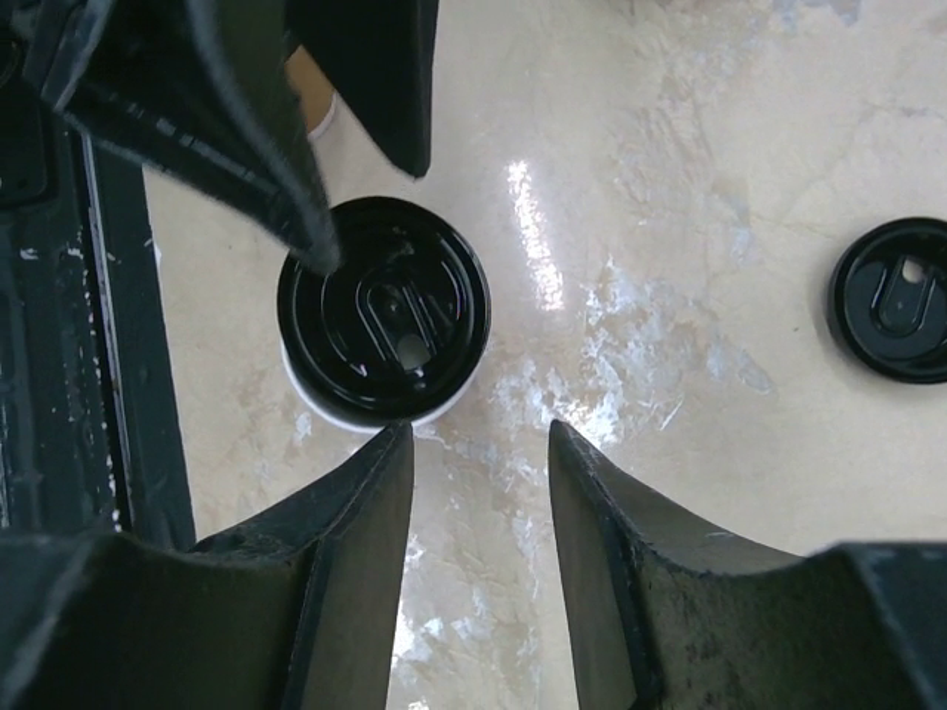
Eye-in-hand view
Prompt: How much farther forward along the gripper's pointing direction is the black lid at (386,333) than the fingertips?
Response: 7.9 cm along the approach axis.

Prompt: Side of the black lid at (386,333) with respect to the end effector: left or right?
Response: My answer: left.

